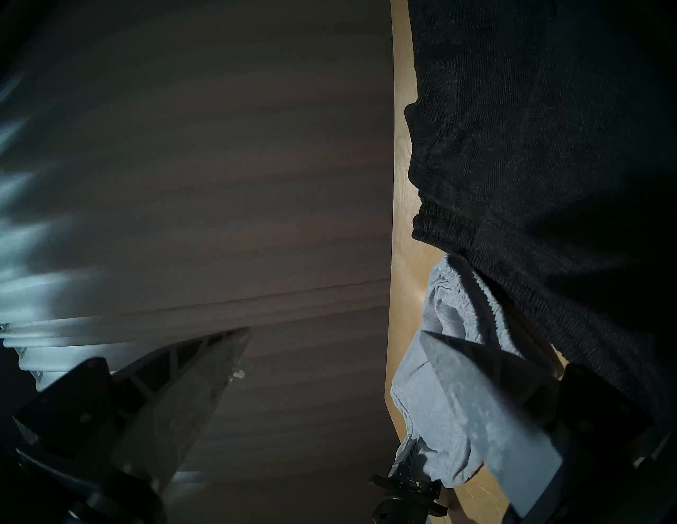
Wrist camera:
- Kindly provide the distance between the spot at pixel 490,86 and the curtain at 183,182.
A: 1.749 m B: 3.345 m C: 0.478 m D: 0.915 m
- D: 0.915 m
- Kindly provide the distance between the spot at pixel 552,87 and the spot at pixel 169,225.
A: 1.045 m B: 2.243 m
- A: 1.045 m
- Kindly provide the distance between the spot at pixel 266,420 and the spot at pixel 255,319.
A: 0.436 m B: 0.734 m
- B: 0.734 m
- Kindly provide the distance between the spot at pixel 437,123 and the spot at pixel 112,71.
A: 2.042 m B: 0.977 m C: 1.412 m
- B: 0.977 m
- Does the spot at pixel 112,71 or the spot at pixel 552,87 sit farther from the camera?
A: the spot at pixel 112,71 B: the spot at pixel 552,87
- A: the spot at pixel 112,71
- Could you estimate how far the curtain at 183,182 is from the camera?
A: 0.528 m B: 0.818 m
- B: 0.818 m
